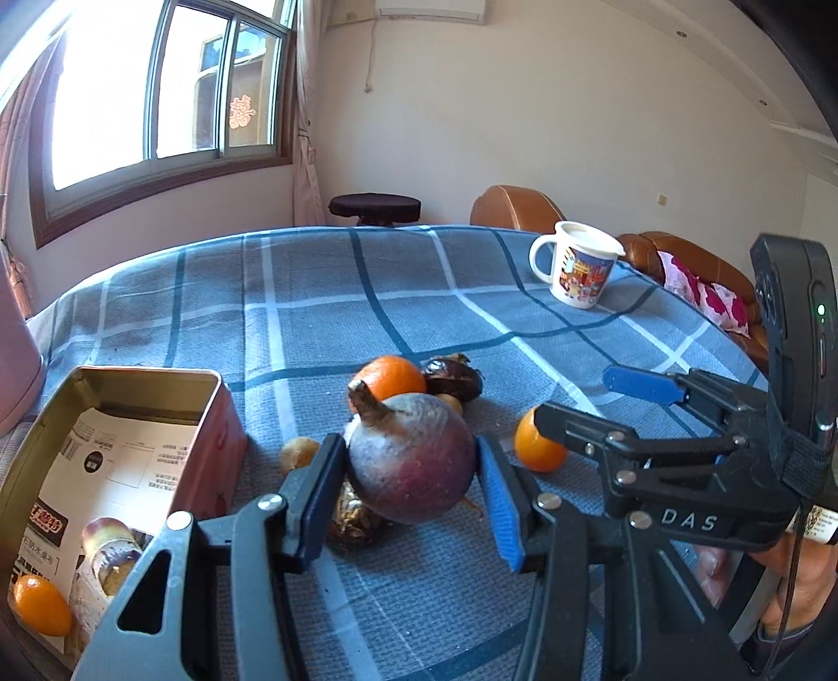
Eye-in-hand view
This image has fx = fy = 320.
Is the measured width of the purple fruit seen at (411, 448) below 20 millimeters? Write 1 for yes and 0 for no.
Answer: 0
How does the purple fruit seen at (411, 448) compare with the blue checked cloth seen at (286, 310) in distance from the camera? Answer farther or closer.
Answer: Closer
To place the blue checked cloth seen at (286, 310) at the horizontal centre of the image, should we move it left or right?
Answer: Right
Up or down: where is the blue checked cloth seen at (286, 310) in the image relative to the purple fruit seen at (411, 448)?
Answer: Up
